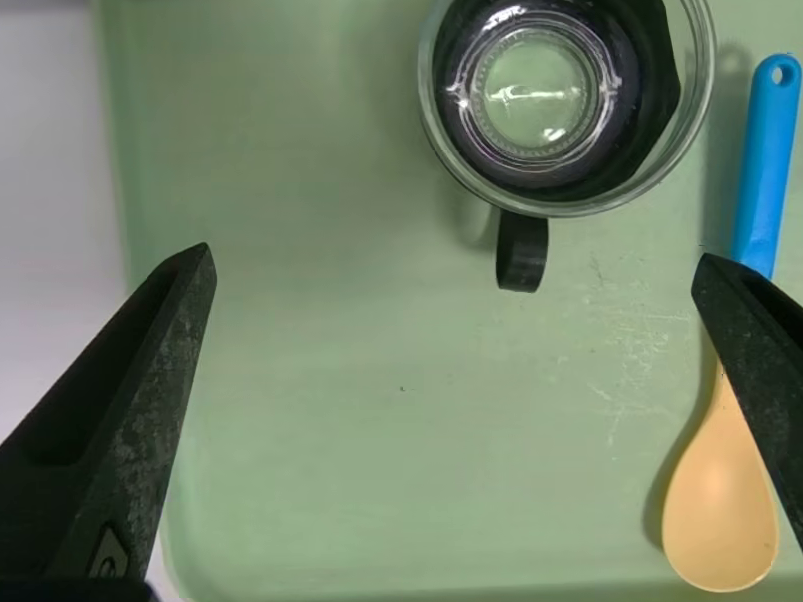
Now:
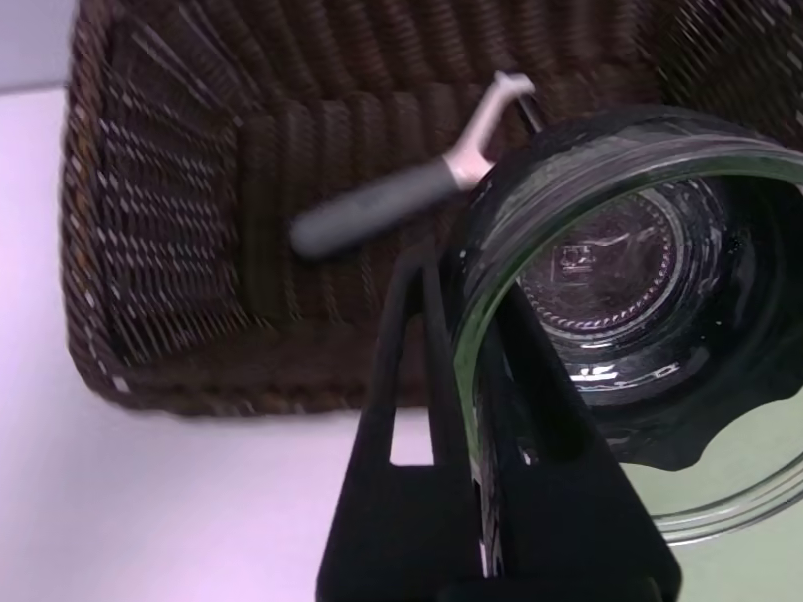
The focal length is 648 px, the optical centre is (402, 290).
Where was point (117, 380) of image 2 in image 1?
out of view
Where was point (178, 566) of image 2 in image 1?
out of view
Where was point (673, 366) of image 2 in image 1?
moved
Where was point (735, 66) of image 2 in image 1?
out of view
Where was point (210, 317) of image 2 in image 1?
out of view
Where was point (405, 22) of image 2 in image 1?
out of view
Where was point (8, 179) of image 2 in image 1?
out of view
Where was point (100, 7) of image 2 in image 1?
out of view
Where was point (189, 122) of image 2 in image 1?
out of view
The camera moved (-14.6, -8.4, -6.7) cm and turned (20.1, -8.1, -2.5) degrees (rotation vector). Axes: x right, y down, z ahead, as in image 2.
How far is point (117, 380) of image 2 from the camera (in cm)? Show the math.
In image 1: out of view, so can't triangulate
Estimated depth ≈ 26.1 cm
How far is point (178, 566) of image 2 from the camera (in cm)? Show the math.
In image 1: out of view, so can't triangulate
Estimated depth ≈ 33.0 cm
